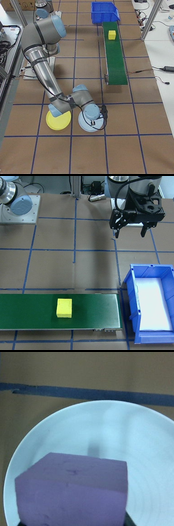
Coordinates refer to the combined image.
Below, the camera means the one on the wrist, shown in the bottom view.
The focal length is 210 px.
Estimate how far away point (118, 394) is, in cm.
19.0
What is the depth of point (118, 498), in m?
0.115
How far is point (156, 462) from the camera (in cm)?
18.5
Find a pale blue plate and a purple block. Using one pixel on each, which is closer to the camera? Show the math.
Pale blue plate: at (147, 483), depth ≈ 18.9 cm
Purple block: at (71, 503), depth ≈ 12.3 cm
Depths: 12.3 < 18.9
Closer: purple block
